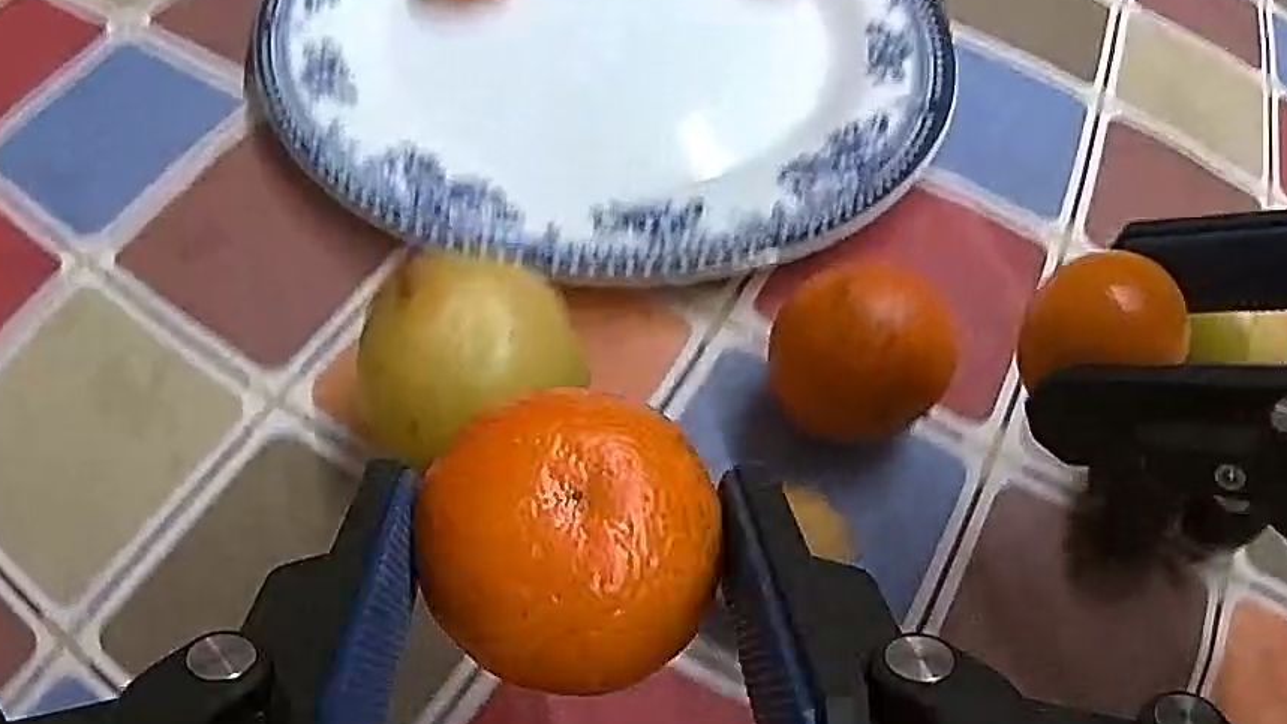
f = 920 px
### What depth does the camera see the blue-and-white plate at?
About 26.1 cm

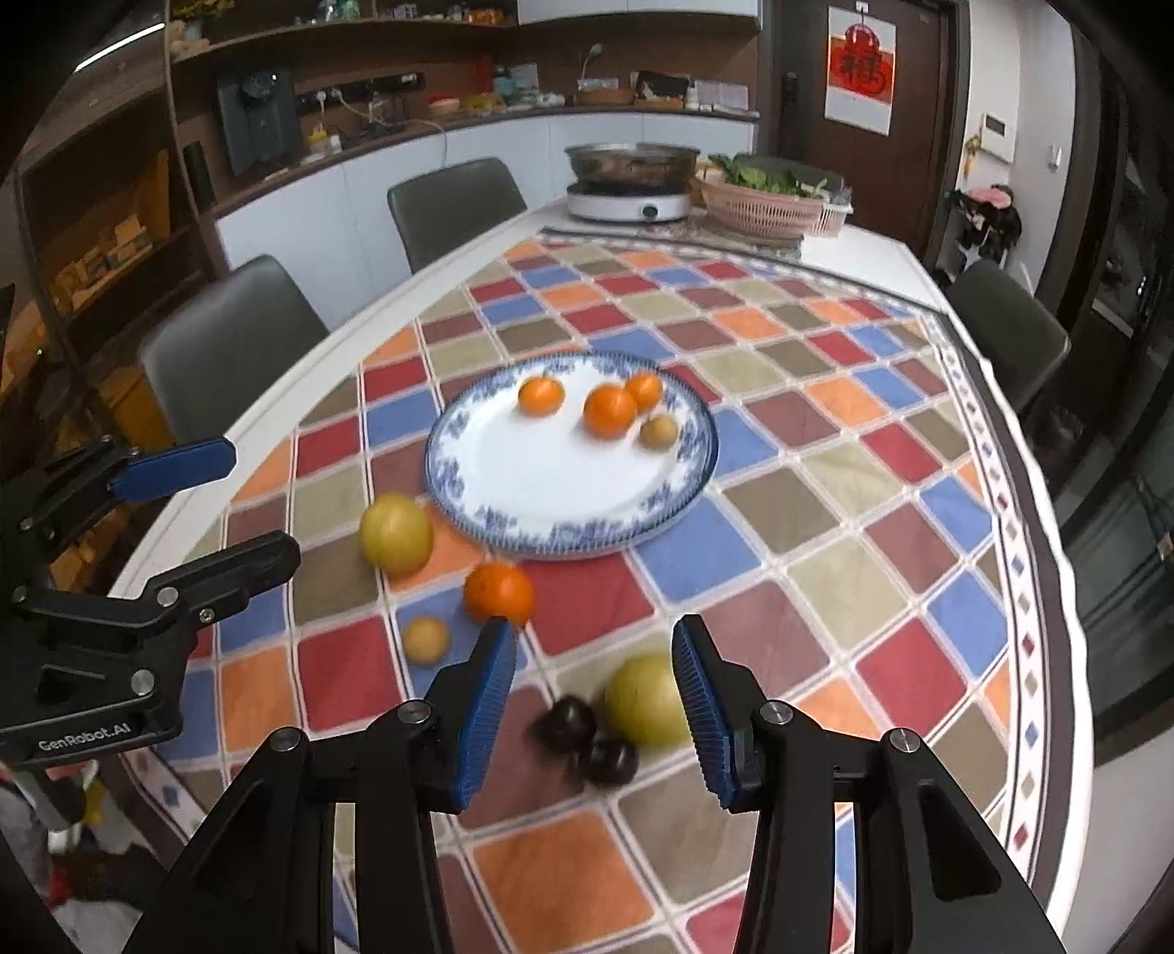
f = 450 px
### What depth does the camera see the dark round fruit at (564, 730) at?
About 19.1 cm

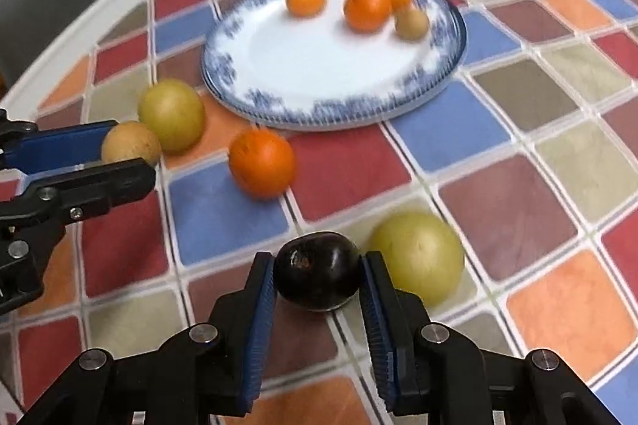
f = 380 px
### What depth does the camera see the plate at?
About 28.0 cm

